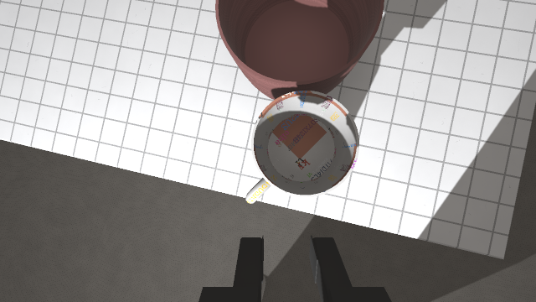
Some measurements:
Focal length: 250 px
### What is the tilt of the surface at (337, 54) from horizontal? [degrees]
0 deg.

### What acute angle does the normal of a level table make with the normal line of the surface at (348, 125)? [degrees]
89 deg.

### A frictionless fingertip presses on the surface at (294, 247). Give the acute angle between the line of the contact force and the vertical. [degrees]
0 deg.

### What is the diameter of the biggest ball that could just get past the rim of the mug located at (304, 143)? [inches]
3.0 inches.

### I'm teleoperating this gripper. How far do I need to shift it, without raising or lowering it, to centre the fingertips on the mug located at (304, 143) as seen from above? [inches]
2.3 inches.

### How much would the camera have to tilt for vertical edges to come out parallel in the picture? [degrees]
84 deg.

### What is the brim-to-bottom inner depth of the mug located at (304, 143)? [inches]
3.2 inches.

